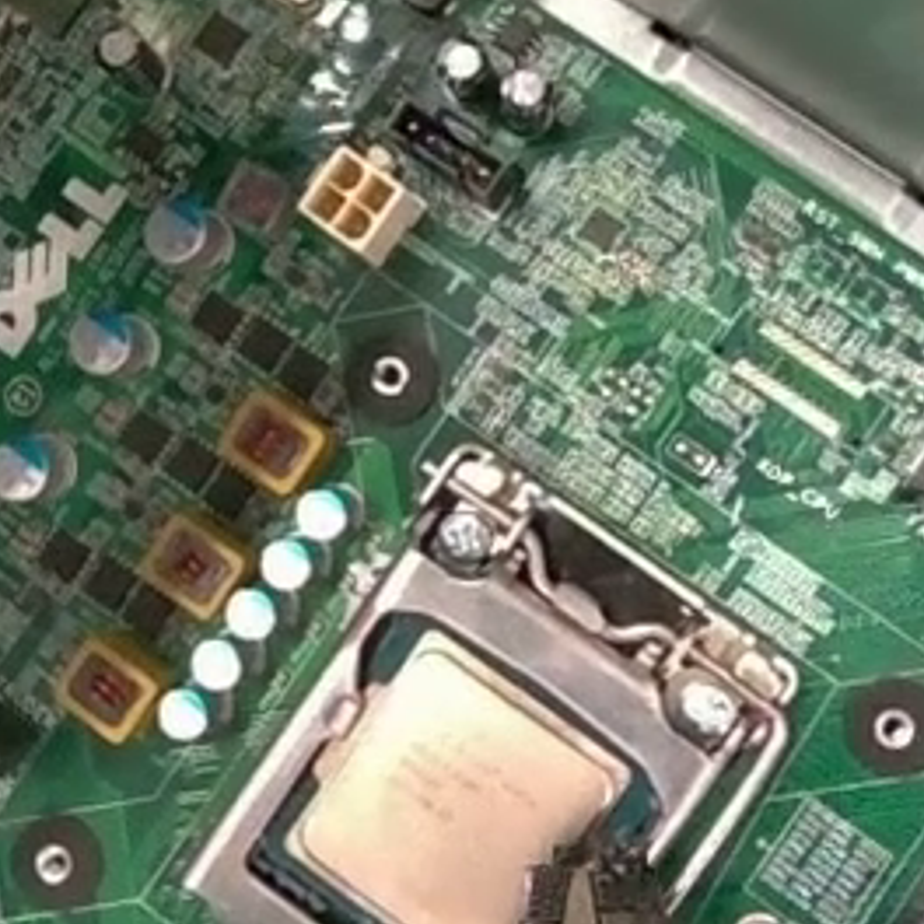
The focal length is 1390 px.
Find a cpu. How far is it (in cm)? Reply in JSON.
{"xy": [439, 810], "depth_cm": 16.8}
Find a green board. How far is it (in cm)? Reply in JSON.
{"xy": [764, 355], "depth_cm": 17.4}
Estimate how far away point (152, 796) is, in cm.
17.8
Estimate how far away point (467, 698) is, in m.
0.169
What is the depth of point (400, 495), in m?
0.177
